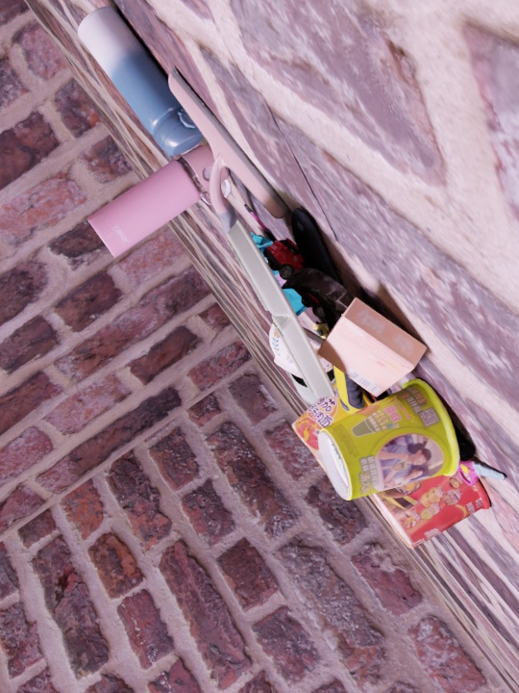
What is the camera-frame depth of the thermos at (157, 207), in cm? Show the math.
Opposite edges: (98, 236), (213, 157)
True size across the line of sight: about 19.2 cm
Size in the image = sqrt((213 - 98)^2 + (236 - 157)^2) = 140 px
Focal length: about 880 px
Distance = focal length * true size / size in the image = 880 * 19.2 / 140 = 120.7 cm
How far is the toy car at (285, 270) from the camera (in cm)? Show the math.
Opposite edges: (273, 238), (318, 324)
True size across the line of sight: about 11.8 cm
Size in the image = sqrt((318 - 273)^2 + (324 - 238)^2) = 97 px
Distance = focal length * true size / size in the image = 880 * 11.8 / 97 = 107.1 cm
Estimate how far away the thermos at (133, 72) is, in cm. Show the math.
Opposite edges: (90, 13), (190, 150)
True size across the line of sight: about 22.9 cm
Size in the image = sqrt((190 - 90)^2 + (150 - 13)^2) = 170 px
Distance = focal length * true size / size in the image = 880 * 22.9 / 170 = 118.5 cm
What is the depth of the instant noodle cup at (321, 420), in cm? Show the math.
Opposite edges: (349, 380), (302, 442)
True size across the line of sight: about 11.2 cm
Size in the image = sqrt((349 - 302)^2 + (442 - 380)^2) = 78 px
Distance = focal length * true size / size in the image = 880 * 11.2 / 78 = 126.4 cm
